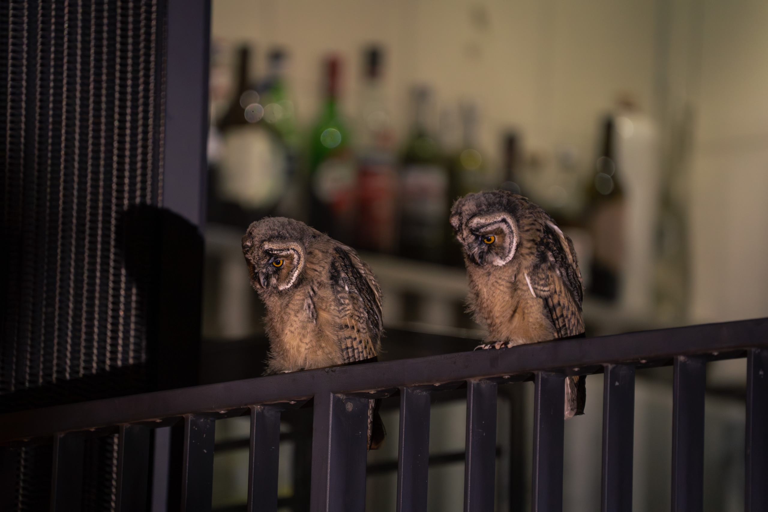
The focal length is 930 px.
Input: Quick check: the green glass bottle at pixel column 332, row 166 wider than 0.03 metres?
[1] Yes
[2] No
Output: 1
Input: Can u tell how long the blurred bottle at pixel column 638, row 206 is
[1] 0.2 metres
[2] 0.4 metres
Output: 2
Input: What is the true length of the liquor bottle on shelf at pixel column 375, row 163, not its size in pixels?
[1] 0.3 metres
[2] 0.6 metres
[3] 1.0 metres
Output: 1
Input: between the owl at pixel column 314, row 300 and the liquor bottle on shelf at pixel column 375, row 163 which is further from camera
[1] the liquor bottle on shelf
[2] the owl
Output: 1
